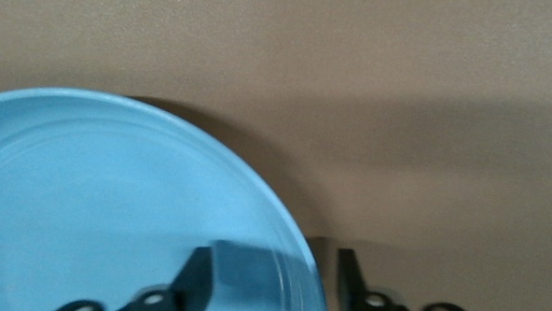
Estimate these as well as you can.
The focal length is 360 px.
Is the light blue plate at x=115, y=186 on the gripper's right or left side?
left
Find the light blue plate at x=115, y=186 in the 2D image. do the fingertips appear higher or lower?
lower
